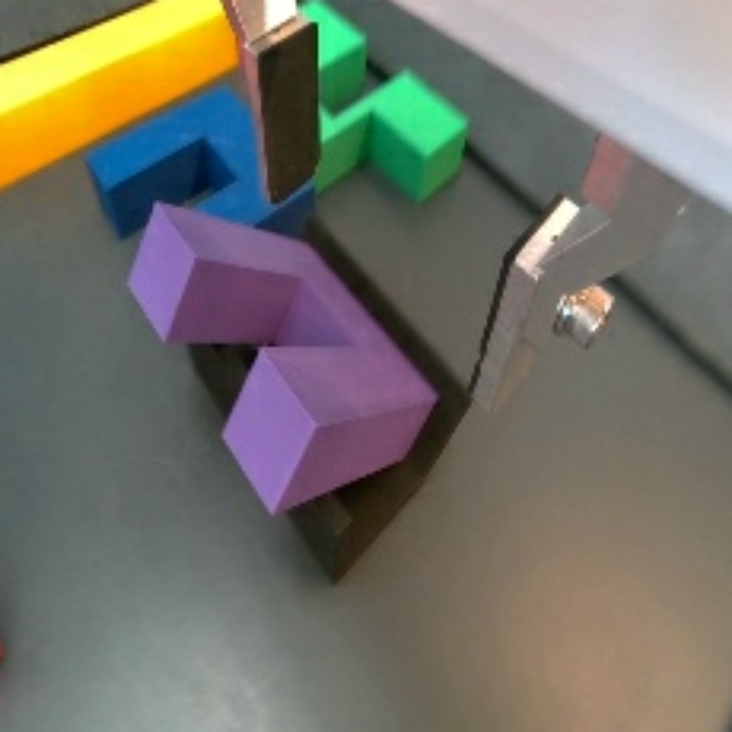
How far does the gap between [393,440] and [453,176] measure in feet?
0.647

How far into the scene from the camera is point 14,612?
20.7cm

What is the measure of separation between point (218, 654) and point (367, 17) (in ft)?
1.240

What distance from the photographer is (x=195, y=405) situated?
0.852 feet

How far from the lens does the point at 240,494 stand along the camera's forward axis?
24.0 cm

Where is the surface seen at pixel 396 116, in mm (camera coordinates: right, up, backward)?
(20, 127, -337)

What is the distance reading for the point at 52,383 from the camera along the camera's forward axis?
0.844 feet

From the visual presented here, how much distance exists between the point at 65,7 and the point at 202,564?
36.5cm

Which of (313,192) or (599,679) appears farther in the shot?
(313,192)

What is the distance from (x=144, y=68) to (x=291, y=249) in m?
0.190

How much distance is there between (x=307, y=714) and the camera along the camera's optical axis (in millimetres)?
202

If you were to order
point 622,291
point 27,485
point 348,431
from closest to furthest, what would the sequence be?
point 348,431 → point 27,485 → point 622,291

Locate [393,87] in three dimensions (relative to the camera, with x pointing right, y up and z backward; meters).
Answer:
(0.019, 0.147, -0.350)

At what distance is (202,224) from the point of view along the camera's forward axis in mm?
203

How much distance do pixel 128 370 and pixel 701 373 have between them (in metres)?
0.330

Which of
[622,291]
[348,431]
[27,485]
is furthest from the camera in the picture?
[622,291]

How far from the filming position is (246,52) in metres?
0.121

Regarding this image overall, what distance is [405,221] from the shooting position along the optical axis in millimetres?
336

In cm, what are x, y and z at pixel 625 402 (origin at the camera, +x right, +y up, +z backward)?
(14.7, -1.6, -28.6)

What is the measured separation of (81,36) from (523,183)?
31.6cm

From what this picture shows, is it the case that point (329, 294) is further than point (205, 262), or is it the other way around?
point (329, 294)

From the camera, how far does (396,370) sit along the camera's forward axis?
22.7 cm

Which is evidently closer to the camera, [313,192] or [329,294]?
[329,294]
